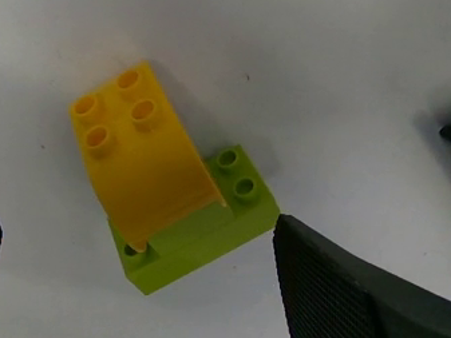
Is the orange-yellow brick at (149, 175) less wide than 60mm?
Yes
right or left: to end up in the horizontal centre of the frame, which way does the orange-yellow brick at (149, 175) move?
Right
